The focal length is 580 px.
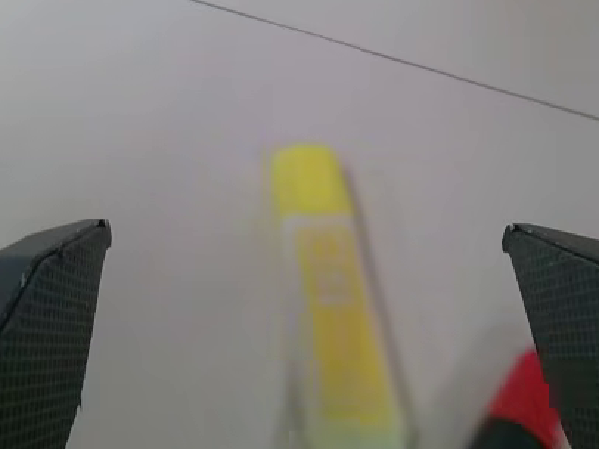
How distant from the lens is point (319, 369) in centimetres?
16.0

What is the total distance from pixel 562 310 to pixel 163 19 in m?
0.25

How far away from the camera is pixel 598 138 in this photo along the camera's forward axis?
0.24 meters

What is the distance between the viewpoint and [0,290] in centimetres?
6.6

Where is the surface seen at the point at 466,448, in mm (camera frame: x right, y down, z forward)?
(42, 56, 153)

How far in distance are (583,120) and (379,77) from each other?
0.09 metres

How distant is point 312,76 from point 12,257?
0.20m

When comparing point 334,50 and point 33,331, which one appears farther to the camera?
point 334,50

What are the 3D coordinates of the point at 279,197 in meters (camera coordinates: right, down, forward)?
(-0.007, -0.009, 0.197)

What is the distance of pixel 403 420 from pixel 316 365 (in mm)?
26

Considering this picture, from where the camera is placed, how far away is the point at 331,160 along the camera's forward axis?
206 mm

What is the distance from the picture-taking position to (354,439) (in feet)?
0.49

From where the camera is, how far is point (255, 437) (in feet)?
0.48

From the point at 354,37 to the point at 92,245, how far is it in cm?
22.1

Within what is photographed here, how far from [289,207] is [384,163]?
0.05 metres

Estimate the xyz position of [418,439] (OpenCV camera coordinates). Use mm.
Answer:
(30, 54, 152)

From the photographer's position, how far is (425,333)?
0.565 feet

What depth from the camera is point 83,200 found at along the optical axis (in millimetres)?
190

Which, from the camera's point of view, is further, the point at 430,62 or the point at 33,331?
the point at 430,62

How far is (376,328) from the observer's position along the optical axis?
0.17m
